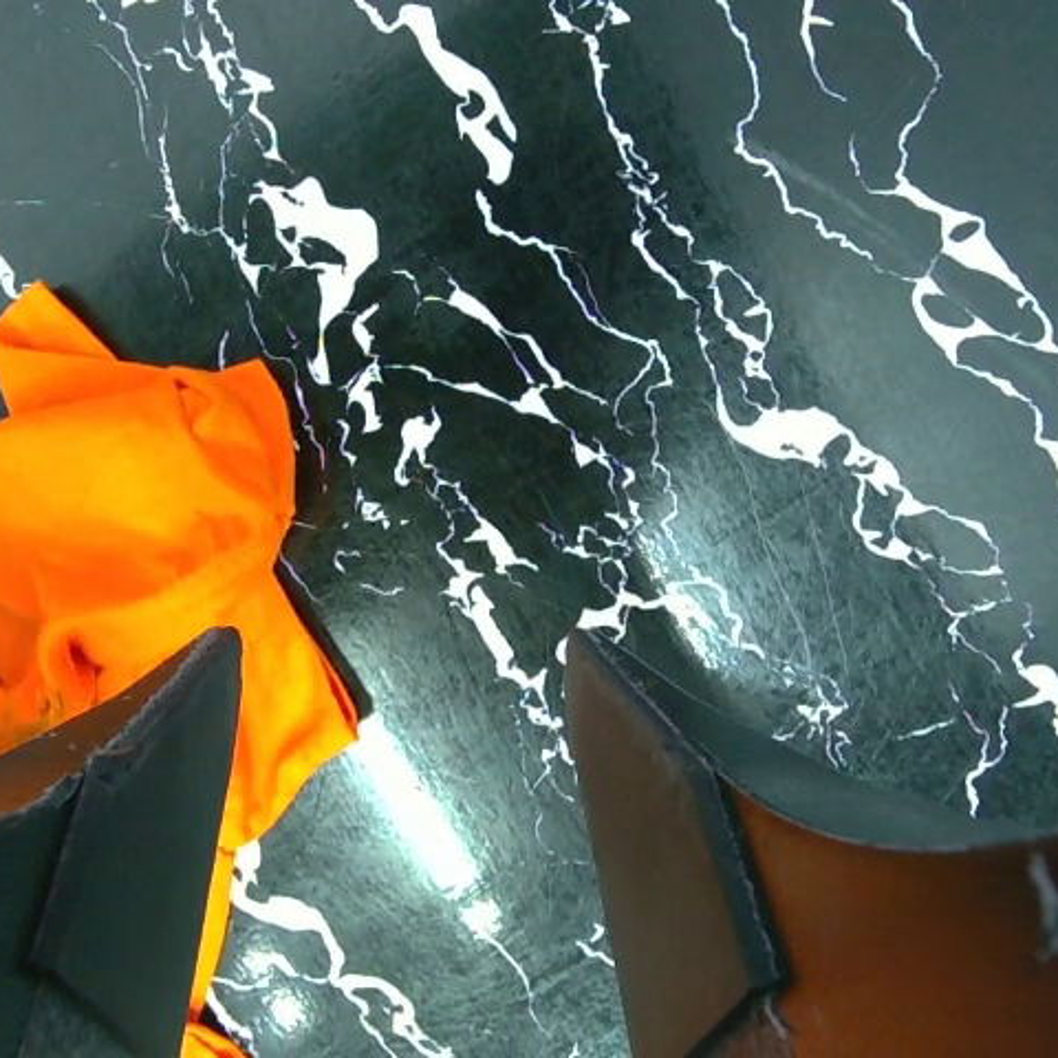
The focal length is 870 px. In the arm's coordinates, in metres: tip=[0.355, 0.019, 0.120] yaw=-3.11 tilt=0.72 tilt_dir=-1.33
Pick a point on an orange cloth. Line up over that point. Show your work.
Orange cloth: pixel (12, 574)
Spot straight below the gripper: (472, 543)
Error right in the picture: about -0.130 m
Error up in the picture: about -0.007 m
Picture right, in the arm's axes = (cos(yaw), sin(yaw)) = (cos(-3.11), sin(-3.11)) = (-1.000, -0.032)
Picture up, in the arm's axes = (-sin(yaw), cos(yaw)) = (0.032, -1.000)
Move = error right * picture right + error up * picture up = -0.130 * (-1.000, -0.032) + (-0.007) * (0.032, -1.000) = (0.130, 0.011) m
Target = tip + move = (0.355, 0.019) + (0.130, 0.011) = (0.485, 0.030) m
Distance to move = sqrt(0.130^2 + 0.011^2) = 0.130 m
Lined up before the move (within 0.02 m)? 0.130 >= 0.02, so no
